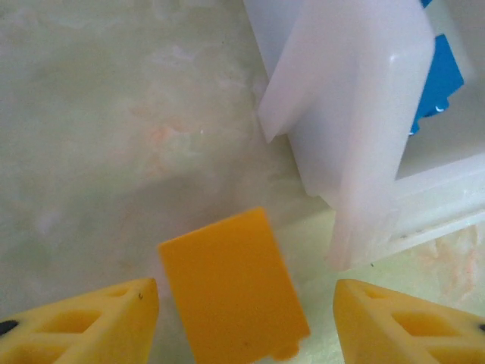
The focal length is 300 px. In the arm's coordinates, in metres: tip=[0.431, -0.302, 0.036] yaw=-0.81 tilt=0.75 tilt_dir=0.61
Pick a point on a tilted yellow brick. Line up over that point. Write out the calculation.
Tilted yellow brick: at (230, 296)
Where the gripper would land: (245, 274)
Error right in the image: about -0.006 m
Error up in the image: about -0.004 m
Image right, in the arm's axes = (cos(yaw), sin(yaw)) = (cos(-0.81), sin(-0.81)) = (0.689, -0.724)
Image up, in the arm's axes = (-sin(yaw), cos(yaw)) = (0.724, 0.689)
Move = error right * image right + error up * image up = -0.006 * (0.689, -0.724) + (-0.004) * (0.724, 0.689) = (-0.007, 0.002) m
New position = tip + move = (0.431, -0.302) + (-0.007, 0.002) = (0.424, -0.300) m
Distance to move = sqrt((-0.007)^2 + 0.002^2) = 0.007 m
Already lined up (within 0.02 m)? 0.007 < 0.02, so yes
